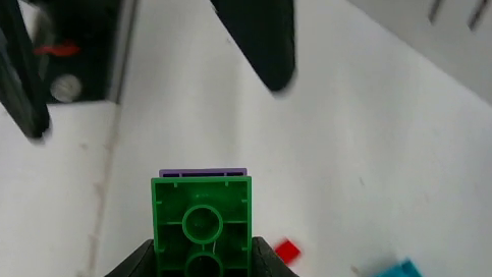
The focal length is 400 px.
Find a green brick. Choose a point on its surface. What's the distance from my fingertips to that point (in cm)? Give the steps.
Where the fingertips would meet: pixel (207, 248), depth ≈ 14.9 cm
Green brick: pixel (202, 214), depth ≈ 13.7 cm
Forward = object depth − fingertip depth = 13.7 − 14.9 = -1.2 cm
Right of the fingertips ≈ -0.1 cm
Down from the fingertips ≈ -1.3 cm
Distance = √(forward² + right² + down²) = √((-1.2)² + (-0.1)² + (-1.3)²) = 1.8 cm
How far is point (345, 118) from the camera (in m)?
0.34
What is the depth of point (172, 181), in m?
0.13
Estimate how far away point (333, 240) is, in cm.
30.6
